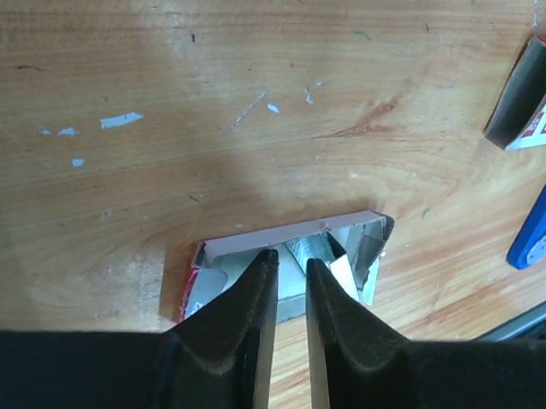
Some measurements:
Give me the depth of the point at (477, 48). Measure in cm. Roughly 14.1 centimetres.
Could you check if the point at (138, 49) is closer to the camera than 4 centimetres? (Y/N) N.
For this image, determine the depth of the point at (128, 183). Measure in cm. Roughly 10.8 centimetres from the viewpoint.
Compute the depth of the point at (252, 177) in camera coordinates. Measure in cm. I'd say 12.6 centimetres.
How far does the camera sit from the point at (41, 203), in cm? About 10.0 centimetres.
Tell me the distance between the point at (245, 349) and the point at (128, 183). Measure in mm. That's roughly 53 millimetres.
